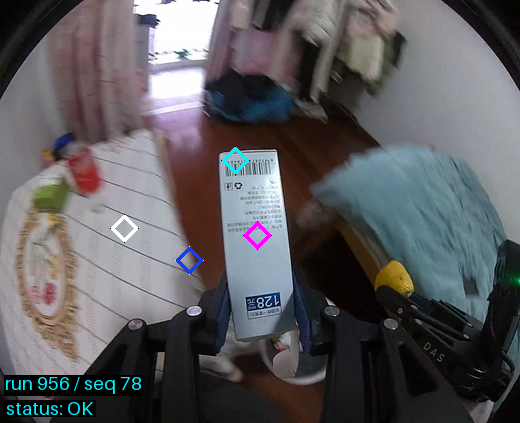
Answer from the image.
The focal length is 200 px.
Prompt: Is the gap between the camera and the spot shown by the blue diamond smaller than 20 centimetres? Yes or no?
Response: no

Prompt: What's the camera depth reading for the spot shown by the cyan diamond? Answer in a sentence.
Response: It's 10.5 centimetres away.

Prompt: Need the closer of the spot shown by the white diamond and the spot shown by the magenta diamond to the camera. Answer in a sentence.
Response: Pretty sure it's the spot shown by the magenta diamond.

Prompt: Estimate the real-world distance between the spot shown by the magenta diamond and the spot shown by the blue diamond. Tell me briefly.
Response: Looks like 25.2 centimetres.

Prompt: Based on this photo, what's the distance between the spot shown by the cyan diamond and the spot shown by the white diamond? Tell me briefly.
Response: approx 31.6 centimetres

